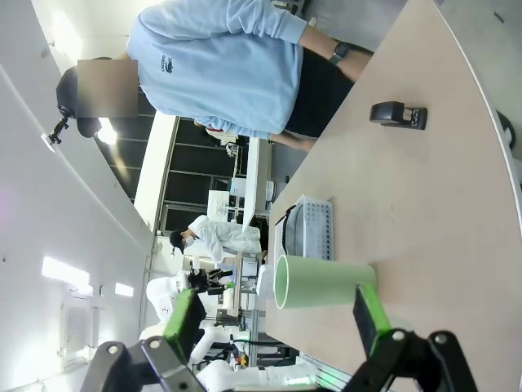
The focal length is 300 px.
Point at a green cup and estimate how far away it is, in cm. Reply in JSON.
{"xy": [305, 282], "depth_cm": 42.4}
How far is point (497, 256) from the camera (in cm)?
22.7
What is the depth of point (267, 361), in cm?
275.6
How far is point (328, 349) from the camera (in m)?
0.600
